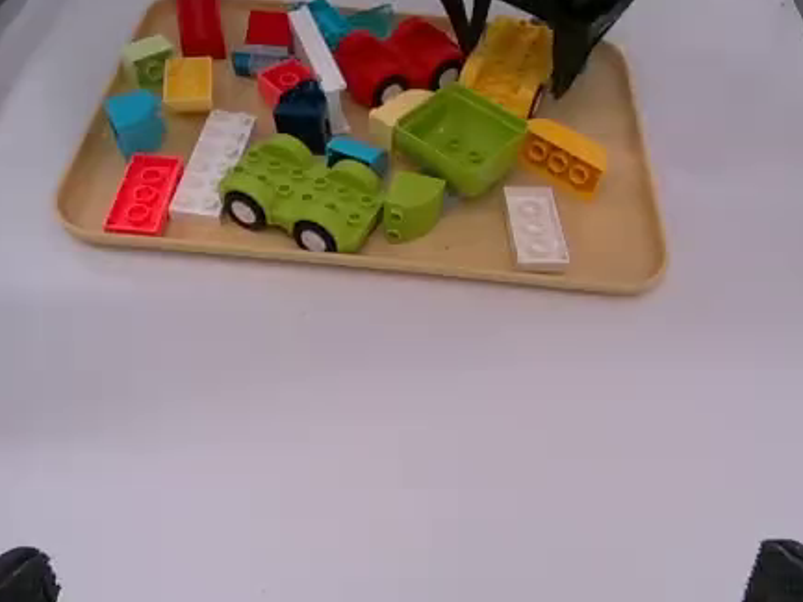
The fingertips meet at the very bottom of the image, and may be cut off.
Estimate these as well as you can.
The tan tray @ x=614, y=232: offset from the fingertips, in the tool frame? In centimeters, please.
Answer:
13.6 cm to the right; 8.2 cm down; 38.0 cm forward
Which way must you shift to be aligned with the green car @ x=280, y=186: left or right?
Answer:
left
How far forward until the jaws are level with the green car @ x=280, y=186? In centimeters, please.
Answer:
36.2 cm
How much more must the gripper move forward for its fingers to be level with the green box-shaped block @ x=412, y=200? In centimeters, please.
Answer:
34.9 cm
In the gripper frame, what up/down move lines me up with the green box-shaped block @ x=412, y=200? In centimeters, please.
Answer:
5.2 cm down
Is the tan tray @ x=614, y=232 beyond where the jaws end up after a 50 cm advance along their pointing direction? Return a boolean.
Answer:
false
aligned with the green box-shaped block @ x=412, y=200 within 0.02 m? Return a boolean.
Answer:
false
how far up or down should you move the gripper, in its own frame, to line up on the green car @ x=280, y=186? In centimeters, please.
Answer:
4.7 cm down
